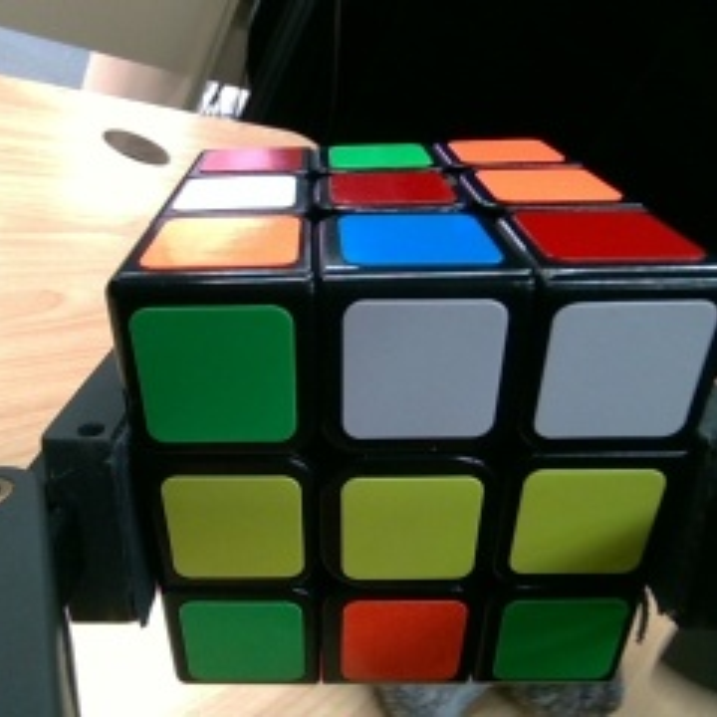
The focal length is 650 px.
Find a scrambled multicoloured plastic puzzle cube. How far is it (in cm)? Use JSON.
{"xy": [422, 324], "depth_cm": 6.8}
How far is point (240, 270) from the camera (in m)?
0.07
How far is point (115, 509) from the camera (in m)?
0.07
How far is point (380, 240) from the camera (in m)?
0.07
